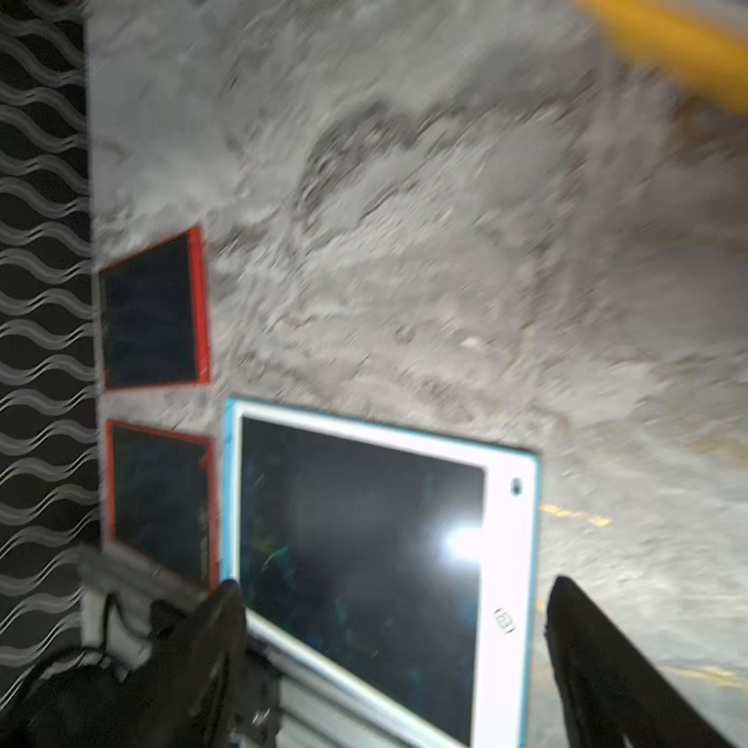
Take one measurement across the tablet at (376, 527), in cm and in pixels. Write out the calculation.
True size: about 18.9 cm
Opposite edges: (366, 704), (383, 426)
Apparent size = sqrt((383 - 366)^2 + (704 - 426)^2) = 279 px
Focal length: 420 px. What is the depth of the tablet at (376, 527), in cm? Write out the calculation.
Distance = focal length * true size / apparent size = 420 * 18.9 / 279 = 28.5 cm
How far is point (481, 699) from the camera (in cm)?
25.4
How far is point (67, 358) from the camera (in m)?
0.57
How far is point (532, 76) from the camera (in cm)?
23.5
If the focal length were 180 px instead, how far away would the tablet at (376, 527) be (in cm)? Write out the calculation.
Distance = focal length * true size / apparent size = 180 * 18.9 / 279 = 12.2 cm
